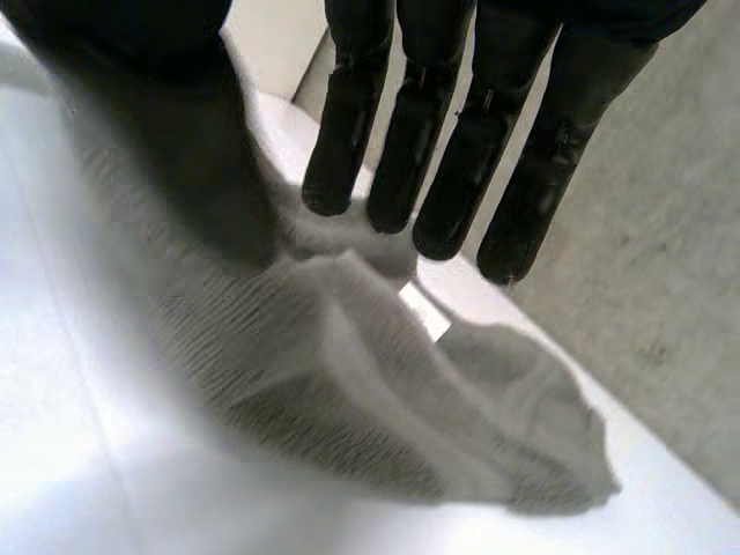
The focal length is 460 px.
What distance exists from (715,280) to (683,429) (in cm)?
16.9

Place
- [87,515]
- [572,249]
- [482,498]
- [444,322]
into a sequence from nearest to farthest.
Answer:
1. [87,515]
2. [482,498]
3. [444,322]
4. [572,249]

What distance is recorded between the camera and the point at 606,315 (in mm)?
559

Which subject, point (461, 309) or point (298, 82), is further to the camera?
point (298, 82)

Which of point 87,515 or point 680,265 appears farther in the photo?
point 680,265

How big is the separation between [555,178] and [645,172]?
521 mm

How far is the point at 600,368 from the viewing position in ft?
1.840

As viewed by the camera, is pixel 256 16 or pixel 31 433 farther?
pixel 256 16

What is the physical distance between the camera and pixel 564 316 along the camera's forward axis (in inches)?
23.28

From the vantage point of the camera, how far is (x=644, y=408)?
1.736ft

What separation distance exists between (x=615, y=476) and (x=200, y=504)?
0.356m

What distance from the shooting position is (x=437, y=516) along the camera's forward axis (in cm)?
23.8

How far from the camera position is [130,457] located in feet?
0.593

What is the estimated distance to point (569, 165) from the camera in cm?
11.0

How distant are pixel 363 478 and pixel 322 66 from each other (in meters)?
0.845

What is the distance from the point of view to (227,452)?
0.664ft

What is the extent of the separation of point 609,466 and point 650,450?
12.7cm

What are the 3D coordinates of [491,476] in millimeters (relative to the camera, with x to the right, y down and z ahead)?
(78, 126, 280)

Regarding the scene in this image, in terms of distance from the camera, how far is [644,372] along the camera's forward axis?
53.0cm

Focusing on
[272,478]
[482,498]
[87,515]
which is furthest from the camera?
[482,498]

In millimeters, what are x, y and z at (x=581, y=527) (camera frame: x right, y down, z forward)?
(143, 169, 299)

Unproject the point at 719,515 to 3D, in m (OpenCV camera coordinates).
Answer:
(0.344, 0.235, 0.440)

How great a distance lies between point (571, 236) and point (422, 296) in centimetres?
24.2
